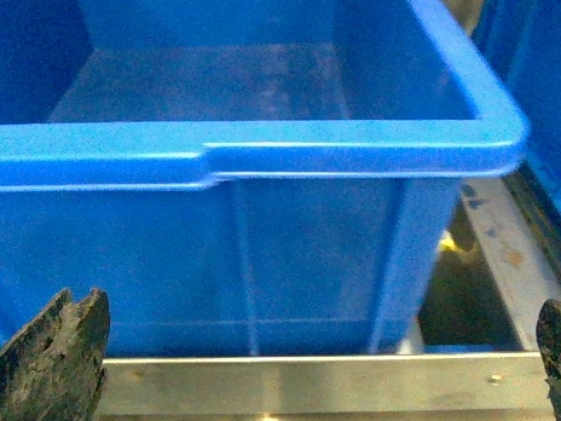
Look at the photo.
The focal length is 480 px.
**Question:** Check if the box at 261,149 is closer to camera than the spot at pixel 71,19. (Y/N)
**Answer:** Y

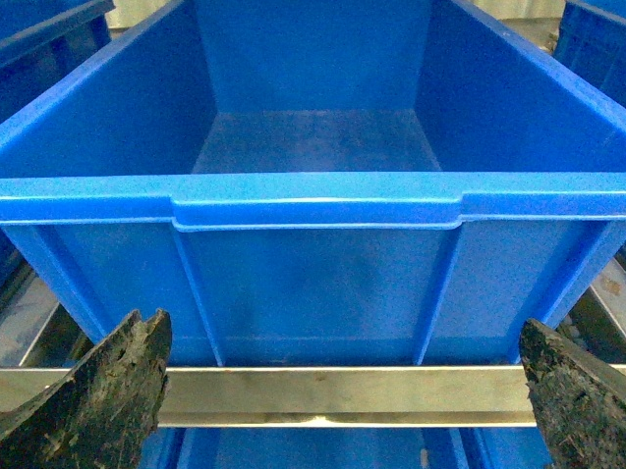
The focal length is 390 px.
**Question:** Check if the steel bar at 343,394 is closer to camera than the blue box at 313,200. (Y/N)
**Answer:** N

